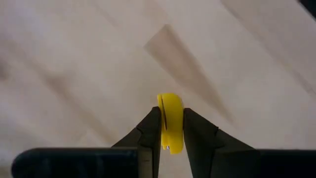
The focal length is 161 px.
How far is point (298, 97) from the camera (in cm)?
15.4
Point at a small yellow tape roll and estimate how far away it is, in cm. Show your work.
Location: (171, 111)
Edge pixels: (169, 93), (175, 154)
Size in the image = sqrt((175 - 169)^2 + (154 - 93)^2) = 61 px
Physical size ≈ 4.0 cm
Distance = focal length * physical size / size in the image = 161 * 4.0 / 61 = 10.6 cm
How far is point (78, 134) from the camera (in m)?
0.156
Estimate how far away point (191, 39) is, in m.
0.152
